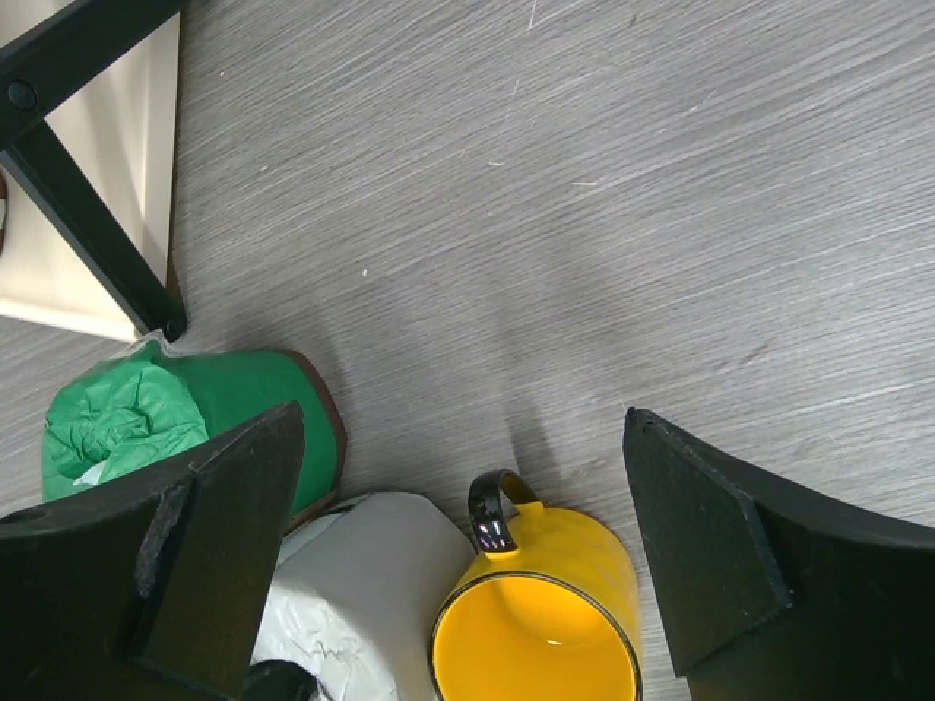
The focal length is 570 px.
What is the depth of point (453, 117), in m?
0.300
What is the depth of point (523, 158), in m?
0.292
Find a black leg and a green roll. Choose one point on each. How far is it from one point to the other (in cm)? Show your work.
Black leg: pixel (37, 159), depth ≈ 26.0 cm
Green roll: pixel (143, 408), depth ≈ 23.7 cm
Gap in the image plane ≈ 12.8 cm
Depth gap = 26.0 − 23.7 = 2.3 cm
Distance = √(gap in the image plane² + depth gap²) = √(12.8² + 2.3²) = 13.0 cm
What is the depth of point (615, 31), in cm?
27.2
